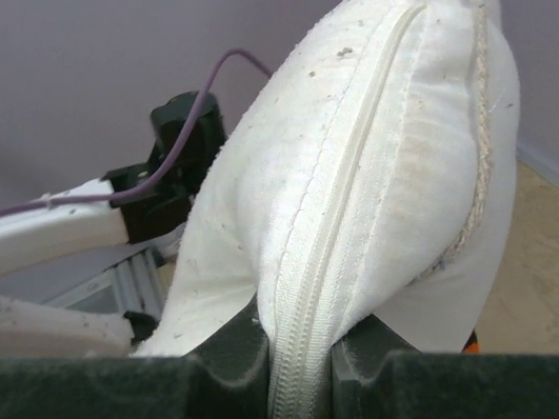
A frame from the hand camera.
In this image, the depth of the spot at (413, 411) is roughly 3.1 cm.
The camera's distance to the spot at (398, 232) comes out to 10.3 cm.
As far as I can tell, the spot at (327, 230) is 9.7 cm from the camera.
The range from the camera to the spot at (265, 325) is 9.2 cm.
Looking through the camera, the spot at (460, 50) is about 13.5 cm away.
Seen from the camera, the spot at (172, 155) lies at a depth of 46.2 cm.
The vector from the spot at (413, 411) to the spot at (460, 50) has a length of 12.9 cm.
